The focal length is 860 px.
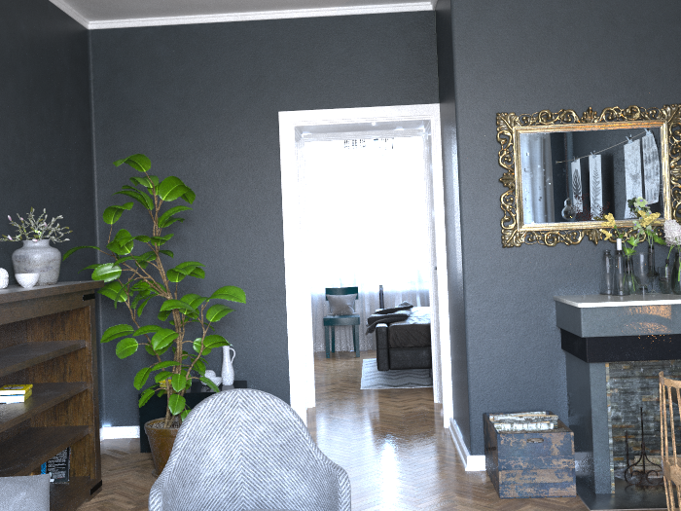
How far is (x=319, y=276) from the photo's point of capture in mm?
10705

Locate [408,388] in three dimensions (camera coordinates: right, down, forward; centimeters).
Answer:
(60, 119, 777)

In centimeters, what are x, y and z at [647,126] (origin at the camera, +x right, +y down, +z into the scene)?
(173, -73, 488)

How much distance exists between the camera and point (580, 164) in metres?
4.91

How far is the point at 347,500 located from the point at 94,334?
244 centimetres

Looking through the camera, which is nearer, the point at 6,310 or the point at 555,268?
the point at 6,310

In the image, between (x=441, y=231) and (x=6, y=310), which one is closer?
(x=6, y=310)

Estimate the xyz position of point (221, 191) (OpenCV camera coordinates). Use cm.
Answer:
(-85, -46, 615)

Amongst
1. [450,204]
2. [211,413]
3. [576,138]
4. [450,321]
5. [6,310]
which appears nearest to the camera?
[211,413]

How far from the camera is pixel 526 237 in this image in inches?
195

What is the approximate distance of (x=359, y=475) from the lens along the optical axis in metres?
4.94

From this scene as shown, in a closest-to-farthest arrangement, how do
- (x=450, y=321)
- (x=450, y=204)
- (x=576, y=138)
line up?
(x=576, y=138), (x=450, y=204), (x=450, y=321)

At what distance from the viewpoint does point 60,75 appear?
18.3ft

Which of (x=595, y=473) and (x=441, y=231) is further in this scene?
(x=441, y=231)

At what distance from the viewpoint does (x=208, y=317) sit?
513 cm

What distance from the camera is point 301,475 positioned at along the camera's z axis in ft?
9.82

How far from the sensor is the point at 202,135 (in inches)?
242

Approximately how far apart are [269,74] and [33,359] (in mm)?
2918

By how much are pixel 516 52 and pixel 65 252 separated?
3085mm

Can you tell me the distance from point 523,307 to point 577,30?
1609 millimetres

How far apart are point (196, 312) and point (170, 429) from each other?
2.22 ft

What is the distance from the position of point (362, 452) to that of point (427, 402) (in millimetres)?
1698

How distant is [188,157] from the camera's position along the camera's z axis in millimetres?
6161
